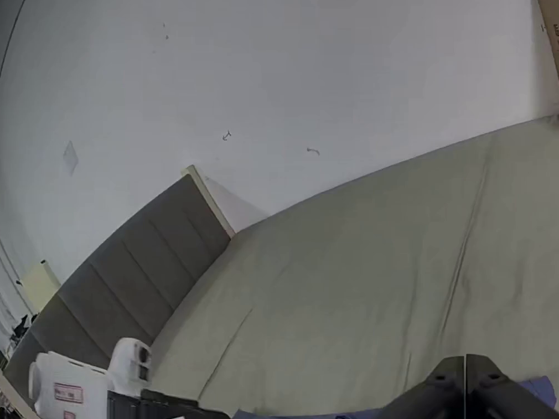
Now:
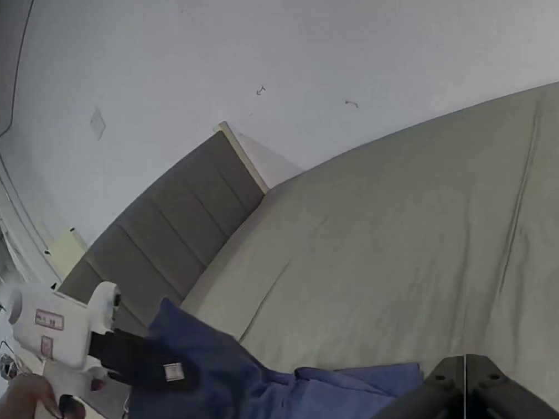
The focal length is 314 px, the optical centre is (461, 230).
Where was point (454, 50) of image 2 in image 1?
[410, 98]
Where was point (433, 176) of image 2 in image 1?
[387, 224]
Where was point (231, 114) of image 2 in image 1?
[198, 158]
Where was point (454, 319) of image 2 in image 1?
[401, 361]
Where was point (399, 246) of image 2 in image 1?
[353, 293]
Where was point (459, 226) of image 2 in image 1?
[408, 273]
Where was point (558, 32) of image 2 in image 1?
[510, 78]
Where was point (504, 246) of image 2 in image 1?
[448, 292]
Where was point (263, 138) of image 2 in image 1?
[228, 182]
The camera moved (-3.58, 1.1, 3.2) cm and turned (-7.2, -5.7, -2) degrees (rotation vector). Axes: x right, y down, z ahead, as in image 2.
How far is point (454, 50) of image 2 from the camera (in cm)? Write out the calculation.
Same point in image 1: (410, 98)
Lens distortion: too large to triangulate
Estimated depth ~ 92.2 cm
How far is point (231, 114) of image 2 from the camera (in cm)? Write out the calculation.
Same point in image 1: (198, 158)
Lens distortion: too large to triangulate
Estimated depth ~ 105.5 cm
